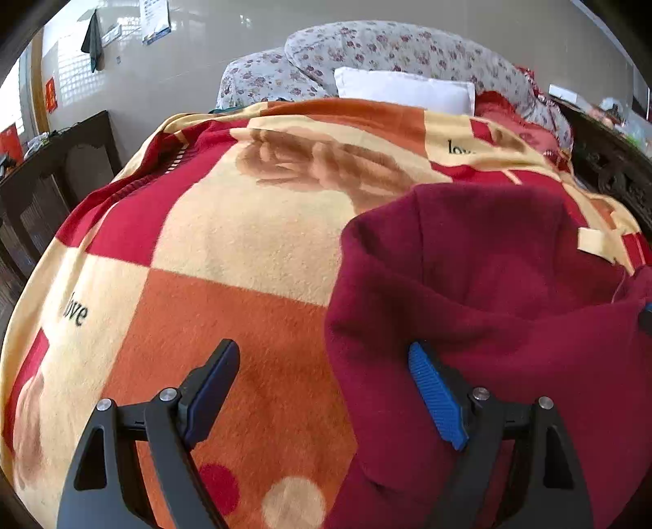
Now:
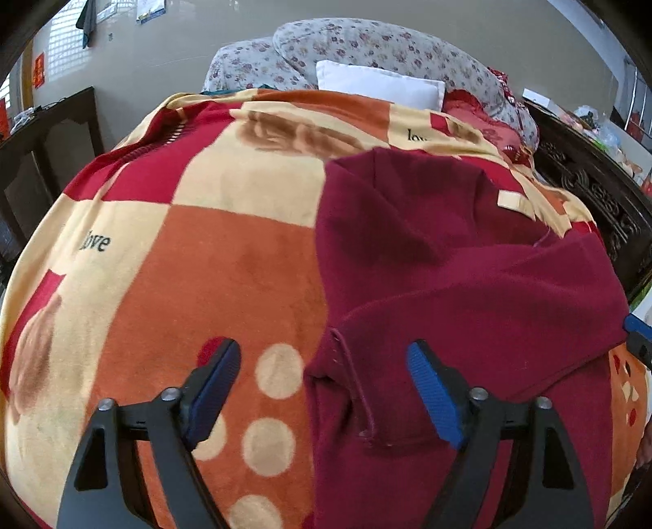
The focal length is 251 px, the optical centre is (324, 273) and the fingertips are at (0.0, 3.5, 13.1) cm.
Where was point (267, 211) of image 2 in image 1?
[270, 283]
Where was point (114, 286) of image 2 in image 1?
[90, 377]
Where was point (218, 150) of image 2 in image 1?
[209, 187]
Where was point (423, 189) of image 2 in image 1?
[498, 240]
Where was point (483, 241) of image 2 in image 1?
[563, 305]
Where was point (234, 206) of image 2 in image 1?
[225, 275]
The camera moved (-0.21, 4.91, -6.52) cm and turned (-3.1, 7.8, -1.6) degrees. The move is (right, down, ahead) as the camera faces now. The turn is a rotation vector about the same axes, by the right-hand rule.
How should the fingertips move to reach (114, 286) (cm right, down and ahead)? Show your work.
In image 1: (90, 377)
Lens distortion: too large to triangulate
Estimated depth ≈ 14.7 cm
Right of the camera ≈ -16.7 cm
Down from the camera ≈ 1.0 cm
From the fingertips = (right, down, depth) - fingertips = (-16.7, 1.0, 14.7) - (0.0, 3.5, 13.1) = (-16.7, -2.5, 1.6) cm
Would the fingertips close on that exact spot? no
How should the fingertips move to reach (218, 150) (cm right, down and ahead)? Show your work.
In image 1: (209, 187)
Lens distortion: too large to triangulate
Estimated depth ≈ 23.3 cm
Right of the camera ≈ -11.7 cm
Down from the camera ≈ -13.5 cm
From the fingertips = (right, down, depth) - fingertips = (-11.7, -13.5, 23.3) - (0.0, 3.5, 13.1) = (-11.7, -17.0, 10.2) cm
Would the fingertips close on that exact spot? no
